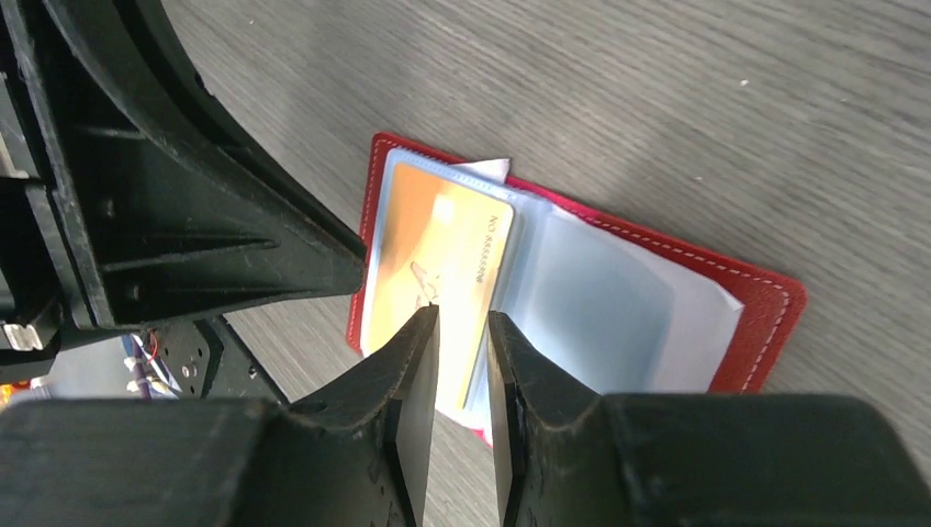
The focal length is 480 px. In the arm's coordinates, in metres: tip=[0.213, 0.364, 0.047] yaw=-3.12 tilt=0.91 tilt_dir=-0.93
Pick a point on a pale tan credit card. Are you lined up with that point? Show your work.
Pale tan credit card: at (447, 224)
Going straight down, the gripper lands at: (512, 298)
Error right in the image ~ -0.019 m
Error up in the image ~ 0.027 m
Image right, in the arm's axes = (cos(yaw), sin(yaw)) = (cos(-3.12), sin(-3.12)) = (-1.000, -0.022)
Image up, in the arm's axes = (-sin(yaw), cos(yaw)) = (0.022, -1.000)
Move = error right * image right + error up * image up = -0.019 * (-1.000, -0.022) + 0.027 * (0.022, -1.000) = (0.020, -0.027) m
New position = tip + move = (0.213, 0.364) + (0.020, -0.027) = (0.233, 0.337) m
Distance to move = sqrt(0.020**2 + (-0.027)**2) = 0.034 m
Lined up (within 0.02 m)? 0.034 >= 0.02, so no
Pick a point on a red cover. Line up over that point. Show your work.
Red cover: at (771, 293)
Going straight down, the gripper lands at: (512, 298)
Error right in the image ~ 0.080 m
Error up in the image ~ 0.014 m
Image right, in the arm's axes = (cos(yaw), sin(yaw)) = (cos(-3.12), sin(-3.12)) = (-1.000, -0.022)
Image up, in the arm's axes = (-sin(yaw), cos(yaw)) = (0.022, -1.000)
Move = error right * image right + error up * image up = 0.080 * (-1.000, -0.022) + 0.014 * (0.022, -1.000) = (-0.080, -0.016) m
New position = tip + move = (0.213, 0.364) + (-0.080, -0.016) = (0.133, 0.348) m
Distance to move = sqrt((-0.080)**2 + (-0.016)**2) = 0.082 m
Lined up to begin with (within 0.02 m)? 0.082 >= 0.02, so no
